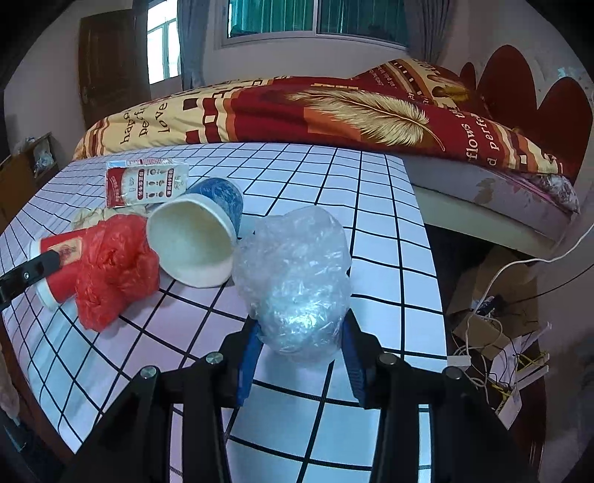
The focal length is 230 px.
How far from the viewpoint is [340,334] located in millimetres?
103

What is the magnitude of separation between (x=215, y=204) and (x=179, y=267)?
0.204 feet

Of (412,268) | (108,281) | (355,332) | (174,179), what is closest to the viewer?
(355,332)

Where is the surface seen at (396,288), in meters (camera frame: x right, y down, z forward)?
(0.076, 0.026, 0.167)

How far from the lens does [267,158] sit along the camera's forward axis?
1.146 ft

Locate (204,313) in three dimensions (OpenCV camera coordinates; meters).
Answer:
(-0.069, 0.042, 0.152)

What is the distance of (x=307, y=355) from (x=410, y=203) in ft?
0.780

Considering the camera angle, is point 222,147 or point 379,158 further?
point 222,147

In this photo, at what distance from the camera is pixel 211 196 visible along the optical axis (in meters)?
0.154

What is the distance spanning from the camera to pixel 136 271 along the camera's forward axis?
0.434 ft

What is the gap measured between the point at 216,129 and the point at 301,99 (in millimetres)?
199

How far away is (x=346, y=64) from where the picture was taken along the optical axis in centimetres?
125.8

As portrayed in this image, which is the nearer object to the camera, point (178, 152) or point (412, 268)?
point (412, 268)

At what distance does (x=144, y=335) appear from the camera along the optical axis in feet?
0.440

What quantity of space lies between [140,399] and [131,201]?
243mm

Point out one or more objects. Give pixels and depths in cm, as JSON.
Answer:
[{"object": "blue cup", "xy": [197, 237], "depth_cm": 15.1}]

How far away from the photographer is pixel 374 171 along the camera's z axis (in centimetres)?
31.7

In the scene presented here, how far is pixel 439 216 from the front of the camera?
49.4 centimetres
